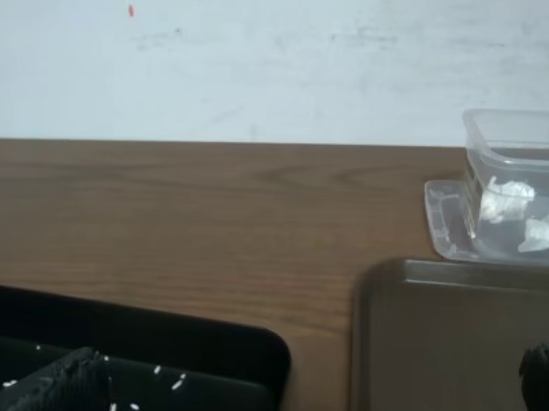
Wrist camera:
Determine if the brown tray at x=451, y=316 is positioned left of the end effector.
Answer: No
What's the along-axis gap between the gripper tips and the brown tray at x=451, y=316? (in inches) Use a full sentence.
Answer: Looking down the gripper's axis, the fingertips are behind the brown tray at x=451, y=316 by 7.9 inches.
